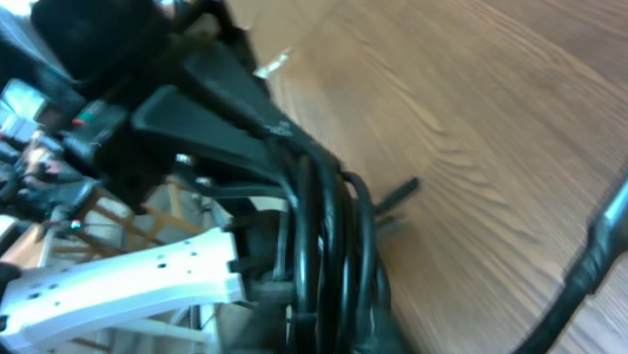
distance camera to the surface at (384, 117) (inches):
22.7
d(the surface at (328, 38), the surface at (434, 53)) (inches):
11.3
Euclidean distance the surface at (418, 296) to the surface at (60, 302) (inches):
13.7
camera-nearest of the surface at (434, 53) and the surface at (574, 149):
surface at (574, 149)
